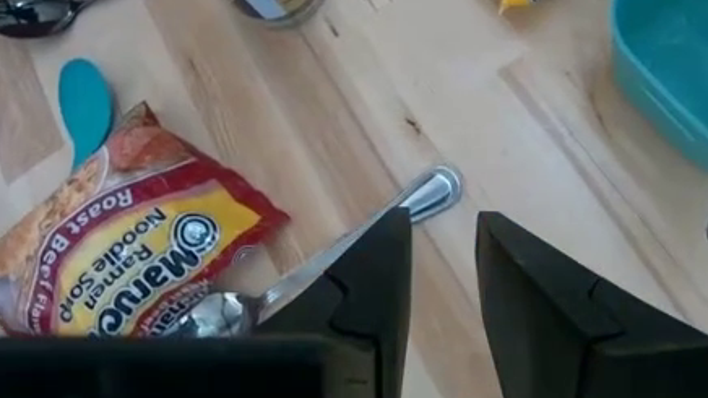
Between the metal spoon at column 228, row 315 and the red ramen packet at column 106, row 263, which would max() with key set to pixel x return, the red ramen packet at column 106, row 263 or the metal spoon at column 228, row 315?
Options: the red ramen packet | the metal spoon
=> the metal spoon
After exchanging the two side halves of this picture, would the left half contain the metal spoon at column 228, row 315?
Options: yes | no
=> no
